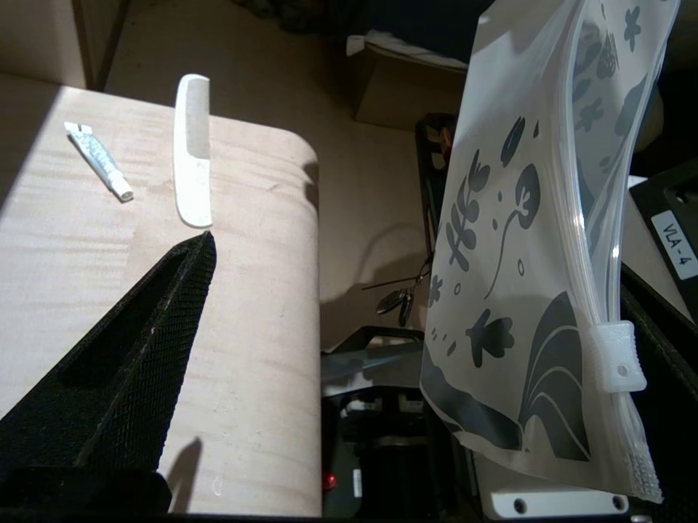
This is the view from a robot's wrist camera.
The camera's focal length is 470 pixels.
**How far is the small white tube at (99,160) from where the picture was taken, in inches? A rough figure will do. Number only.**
13

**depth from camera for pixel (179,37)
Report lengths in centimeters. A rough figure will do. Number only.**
156

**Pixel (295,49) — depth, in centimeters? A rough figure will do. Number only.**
175

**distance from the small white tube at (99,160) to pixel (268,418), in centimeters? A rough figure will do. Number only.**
21

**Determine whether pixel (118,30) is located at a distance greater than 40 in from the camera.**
Yes.

